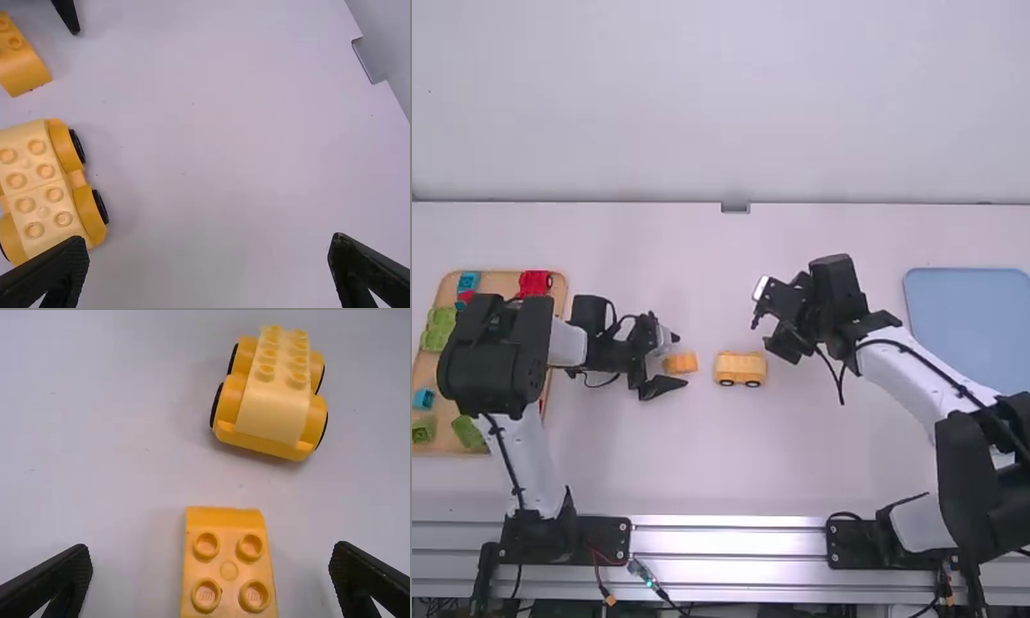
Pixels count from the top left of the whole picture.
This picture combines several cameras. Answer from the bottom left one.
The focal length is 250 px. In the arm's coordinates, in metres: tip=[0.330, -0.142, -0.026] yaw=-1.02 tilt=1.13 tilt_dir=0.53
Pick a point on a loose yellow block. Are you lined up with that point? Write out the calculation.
Loose yellow block: at (228, 589)
Spot straight below the gripper: (211, 557)
Error right in the image ≈ 0.005 m
Error up in the image ≈ -0.013 m
Image right, in the arm's axes = (cos(yaw), sin(yaw)) = (cos(-1.02), sin(-1.02)) = (0.523, -0.852)
Image up, in the arm's axes = (-sin(yaw), cos(yaw)) = (0.852, 0.523)
Move = error right * image right + error up * image up = 0.005 * (0.523, -0.852) + (-0.013) * (0.852, 0.523) = (-0.008, -0.011) m
Goal = tip + move = (0.330, -0.142) + (-0.008, -0.011) = (0.322, -0.153) m
Length of the move = sqrt((-0.008)^2 + (-0.011)^2) = 0.014 m
Lined up (within 0.02 m)? 0.014 < 0.02, so yes
